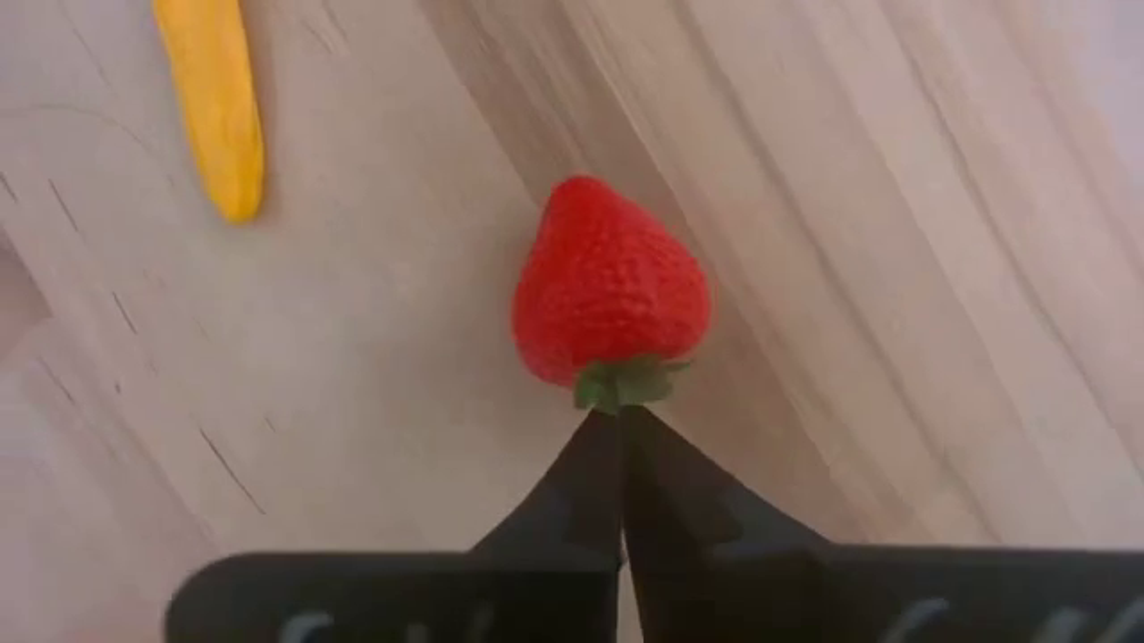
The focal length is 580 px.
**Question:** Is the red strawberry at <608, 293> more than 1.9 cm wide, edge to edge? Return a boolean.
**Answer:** true

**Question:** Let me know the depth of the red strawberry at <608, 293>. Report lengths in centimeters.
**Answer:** 10.9

